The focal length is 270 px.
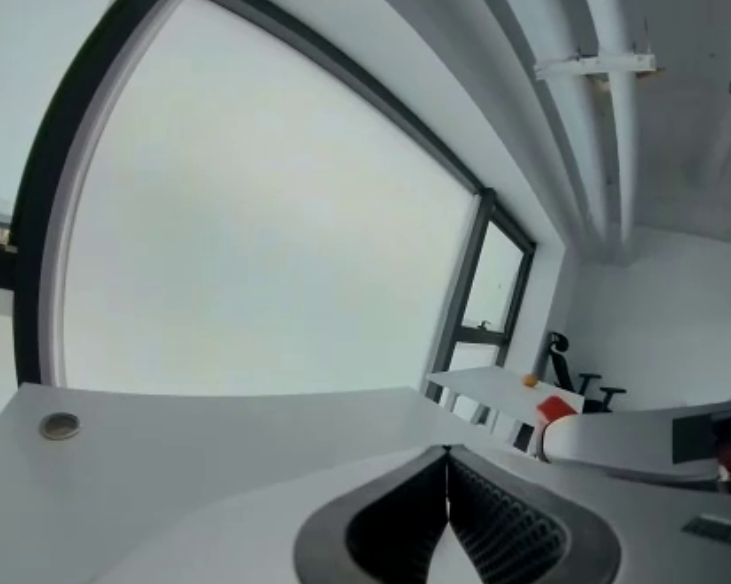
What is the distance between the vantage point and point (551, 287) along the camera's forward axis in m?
1.72

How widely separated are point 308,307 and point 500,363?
168.3 centimetres

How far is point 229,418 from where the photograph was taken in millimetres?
451

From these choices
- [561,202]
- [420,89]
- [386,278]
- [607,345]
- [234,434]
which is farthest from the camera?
[607,345]

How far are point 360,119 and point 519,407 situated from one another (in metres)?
1.25

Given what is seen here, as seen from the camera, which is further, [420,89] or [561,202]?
[561,202]

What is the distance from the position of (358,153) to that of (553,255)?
1.68 metres

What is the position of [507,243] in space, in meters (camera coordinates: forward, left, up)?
(1.674, -0.966, 0.361)

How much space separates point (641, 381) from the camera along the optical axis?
158.6 cm

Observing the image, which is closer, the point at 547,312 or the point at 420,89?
the point at 420,89

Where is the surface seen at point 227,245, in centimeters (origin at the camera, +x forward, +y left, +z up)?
(81.7, 42.0, 14.2)

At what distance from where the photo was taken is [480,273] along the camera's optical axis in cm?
156.6

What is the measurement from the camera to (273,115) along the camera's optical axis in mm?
798

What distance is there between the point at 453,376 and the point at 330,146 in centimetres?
105.2

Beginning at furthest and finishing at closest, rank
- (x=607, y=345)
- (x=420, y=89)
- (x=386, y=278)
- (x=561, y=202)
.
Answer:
(x=607, y=345) > (x=561, y=202) > (x=386, y=278) > (x=420, y=89)

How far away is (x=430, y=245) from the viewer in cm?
130.7

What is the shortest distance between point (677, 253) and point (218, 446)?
11.472 ft

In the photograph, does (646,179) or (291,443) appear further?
(646,179)

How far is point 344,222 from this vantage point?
1025 mm

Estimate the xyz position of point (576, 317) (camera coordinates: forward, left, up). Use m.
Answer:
(2.210, -2.177, -0.246)

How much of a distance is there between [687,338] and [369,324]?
2.95m

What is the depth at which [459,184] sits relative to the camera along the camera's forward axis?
52.79 inches

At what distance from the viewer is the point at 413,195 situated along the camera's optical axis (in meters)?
1.19
